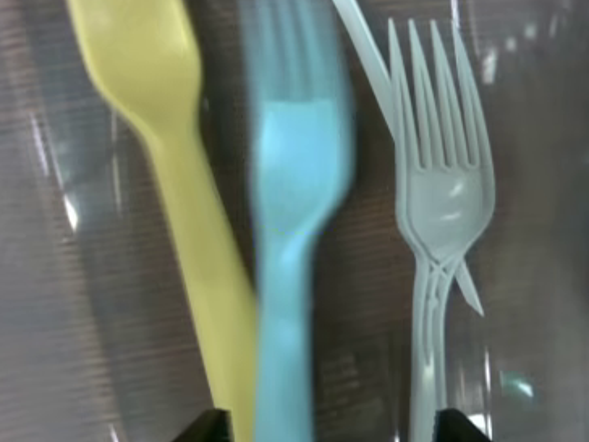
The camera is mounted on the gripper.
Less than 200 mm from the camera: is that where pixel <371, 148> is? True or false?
true
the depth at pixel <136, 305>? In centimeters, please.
14.6 cm, roughly.
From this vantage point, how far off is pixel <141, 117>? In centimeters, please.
Pixel <141, 117> sits about 13.0 cm away.
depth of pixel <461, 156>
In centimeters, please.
I'd say 15.2 cm.
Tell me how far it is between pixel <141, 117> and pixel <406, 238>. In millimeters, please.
Around 79 mm.
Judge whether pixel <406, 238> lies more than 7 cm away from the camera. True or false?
true
